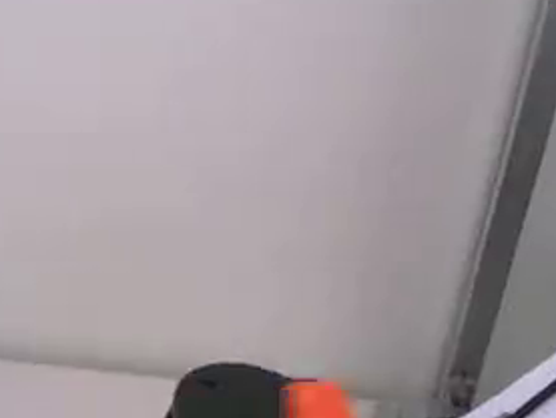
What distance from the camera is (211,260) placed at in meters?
0.970

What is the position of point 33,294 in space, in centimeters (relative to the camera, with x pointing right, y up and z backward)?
(-30.9, -10.8, -97.7)

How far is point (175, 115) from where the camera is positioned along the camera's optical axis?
0.902 metres

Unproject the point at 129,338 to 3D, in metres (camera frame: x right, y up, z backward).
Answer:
(-0.192, -0.167, -1.005)

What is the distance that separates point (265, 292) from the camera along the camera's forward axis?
0.988 metres

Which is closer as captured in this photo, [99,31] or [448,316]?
[99,31]

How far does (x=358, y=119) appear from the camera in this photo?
2.999 ft

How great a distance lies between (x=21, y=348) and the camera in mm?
1005

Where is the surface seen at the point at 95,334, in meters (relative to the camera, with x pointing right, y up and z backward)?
(-0.236, -0.162, -1.001)

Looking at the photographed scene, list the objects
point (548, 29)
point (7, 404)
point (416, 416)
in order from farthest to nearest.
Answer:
point (416, 416)
point (7, 404)
point (548, 29)

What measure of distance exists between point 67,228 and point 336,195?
1.078 feet

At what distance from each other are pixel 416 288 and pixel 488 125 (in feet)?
0.727

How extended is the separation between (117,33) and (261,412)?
65.0 centimetres

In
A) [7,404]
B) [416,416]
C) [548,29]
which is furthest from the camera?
[416,416]

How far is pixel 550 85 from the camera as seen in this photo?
88.0 cm

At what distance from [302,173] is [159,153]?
0.557 ft

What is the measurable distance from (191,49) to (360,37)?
0.620 feet

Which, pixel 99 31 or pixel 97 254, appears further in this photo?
pixel 97 254

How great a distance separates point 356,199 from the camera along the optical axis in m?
0.950

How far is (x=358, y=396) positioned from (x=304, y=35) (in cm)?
48.0

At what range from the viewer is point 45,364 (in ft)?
3.296

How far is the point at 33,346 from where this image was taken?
1004mm

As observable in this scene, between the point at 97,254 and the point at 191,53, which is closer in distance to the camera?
the point at 191,53
